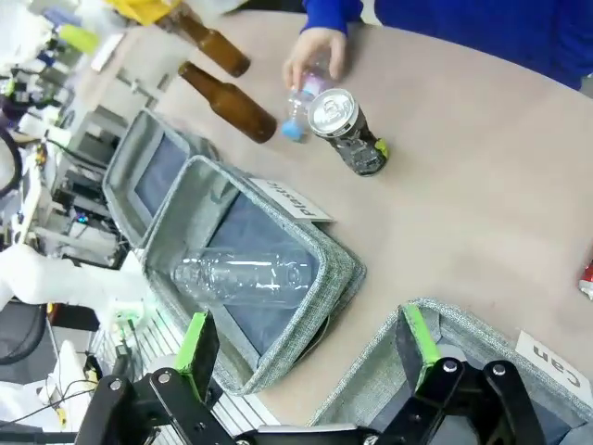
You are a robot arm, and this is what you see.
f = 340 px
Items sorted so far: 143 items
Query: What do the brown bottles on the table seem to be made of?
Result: They seem to be made of glass.
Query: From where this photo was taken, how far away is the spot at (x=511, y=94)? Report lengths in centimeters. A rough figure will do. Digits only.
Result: 35
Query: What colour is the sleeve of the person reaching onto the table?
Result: The sleeve is blue.
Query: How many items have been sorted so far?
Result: 143 items
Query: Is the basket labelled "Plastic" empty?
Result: No, there is a clear bottle lying in it.
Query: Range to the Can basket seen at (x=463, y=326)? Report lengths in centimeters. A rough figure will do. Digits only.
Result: 25
